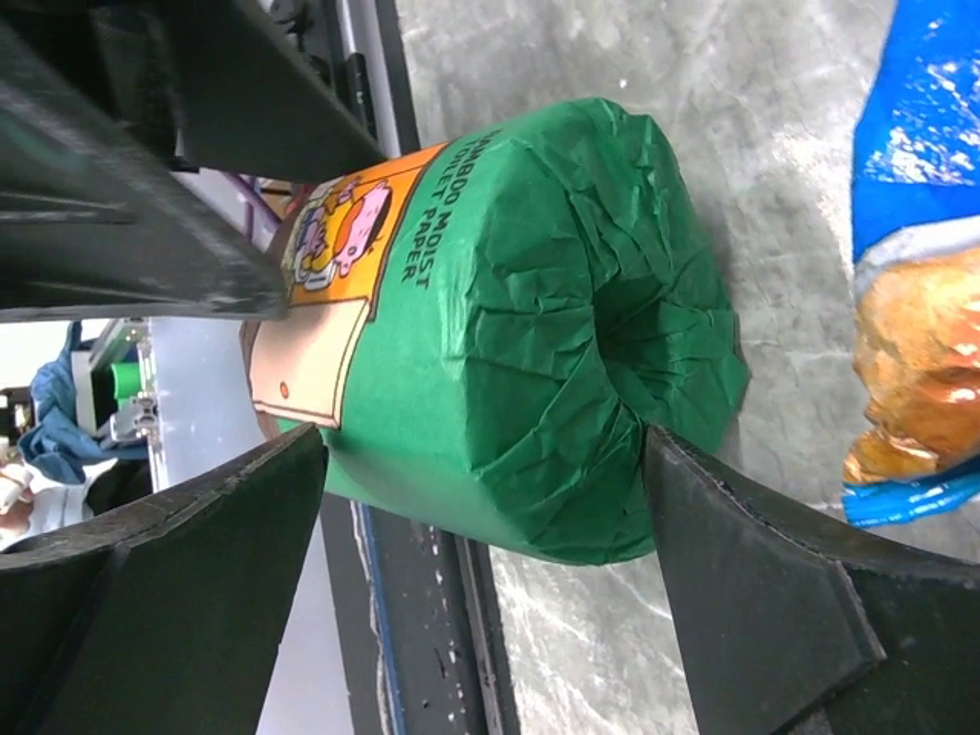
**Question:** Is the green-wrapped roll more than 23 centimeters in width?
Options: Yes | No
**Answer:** No

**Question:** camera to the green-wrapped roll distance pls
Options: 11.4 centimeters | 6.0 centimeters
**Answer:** 11.4 centimeters

